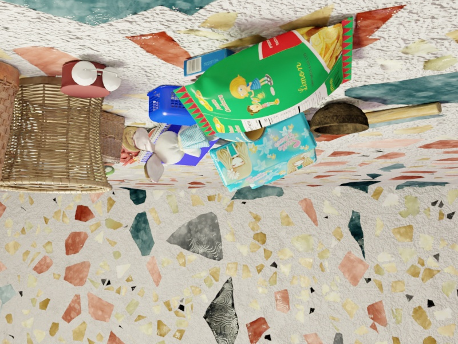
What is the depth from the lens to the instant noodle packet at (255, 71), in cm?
78.4
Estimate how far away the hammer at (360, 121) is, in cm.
120.9
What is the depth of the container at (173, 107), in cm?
104.9
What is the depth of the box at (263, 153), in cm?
120.6
